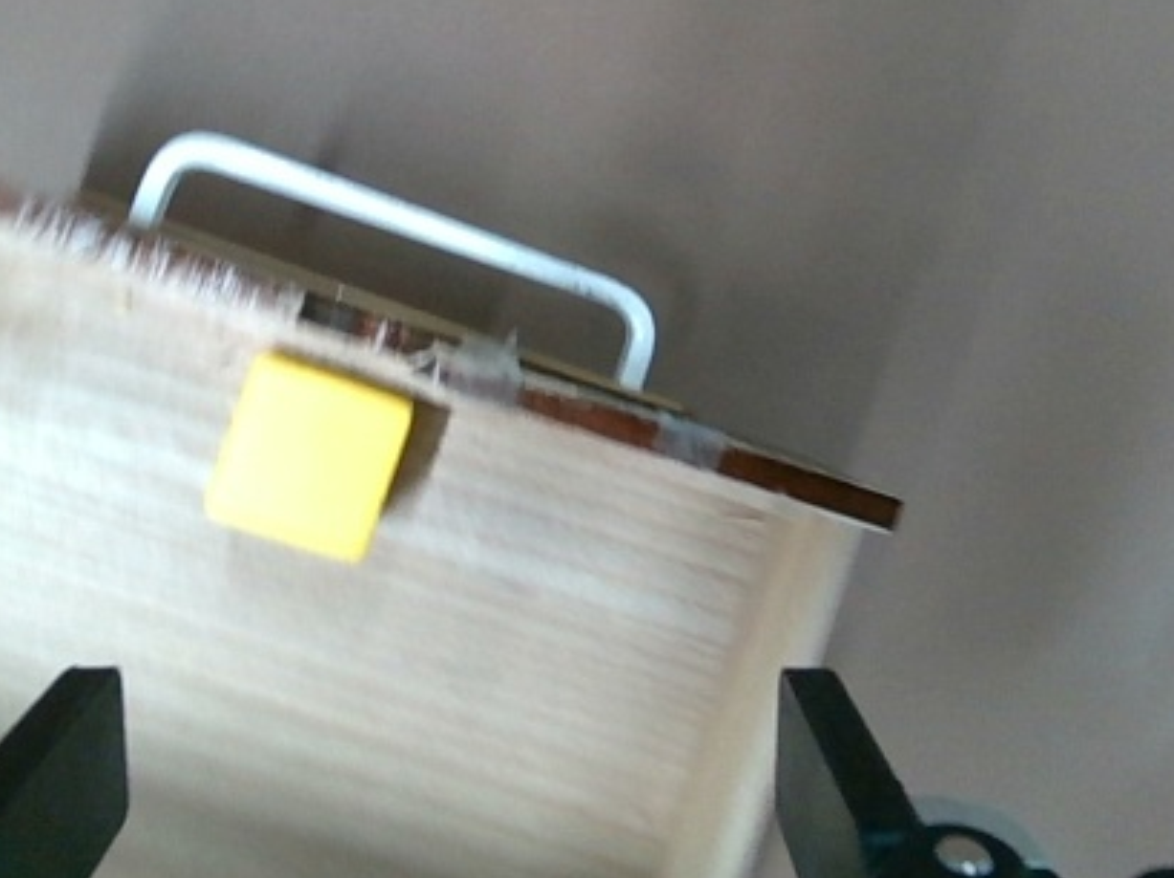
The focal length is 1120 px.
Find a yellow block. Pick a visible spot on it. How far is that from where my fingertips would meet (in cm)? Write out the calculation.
Where the fingertips would meet: at (452, 696), depth: about 16.4 cm
Yellow block: at (308, 457), depth: about 33.3 cm
Ahead = object depth - fingertip depth = 33.3 - 16.4 = 16.9 cm
Right of the fingertips: about -5.4 cm
Down from the fingertips: about -0.8 cm
Distance = sqrt(ahead^2 + right^2 + down^2) = sqrt(16.9^2 + (-5.4)^2 + (-0.8)^2) = 17.8 cm
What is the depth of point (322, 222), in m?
0.479
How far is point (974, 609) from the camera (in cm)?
51.1
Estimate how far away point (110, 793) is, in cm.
14.7
